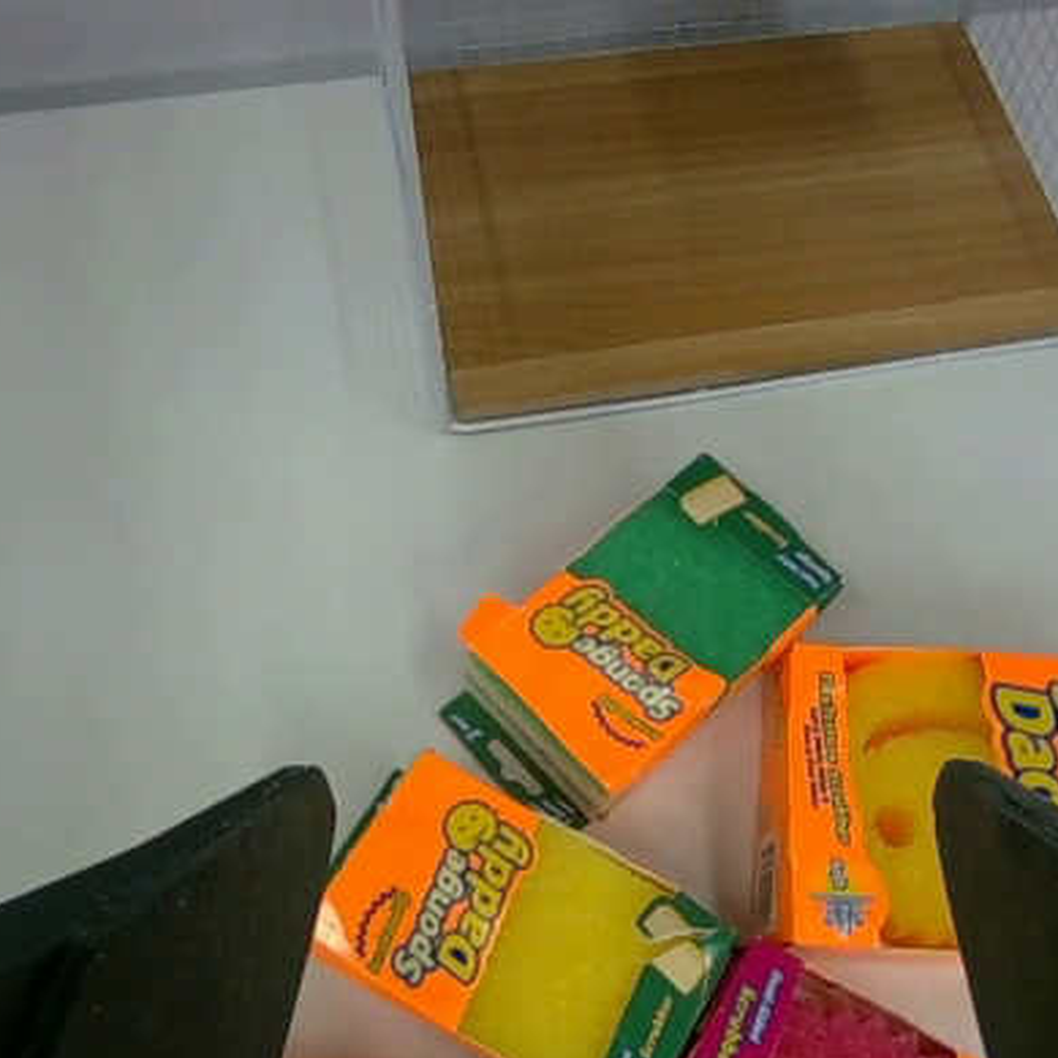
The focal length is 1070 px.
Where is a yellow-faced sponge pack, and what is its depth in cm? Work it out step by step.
Pixel: (474, 909)
Endpoints: (352, 839), (687, 1037)
Span in the image = √((687 - 352)² + (1037 - 839)²) = 389 px
Actual span ≈ 11.8 cm
Distance = focal length × actual span / span in the image = 1070 × 11.8 / 389 = 32.5 cm
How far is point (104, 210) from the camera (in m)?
0.469
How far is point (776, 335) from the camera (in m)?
0.456
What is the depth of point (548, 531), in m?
0.427
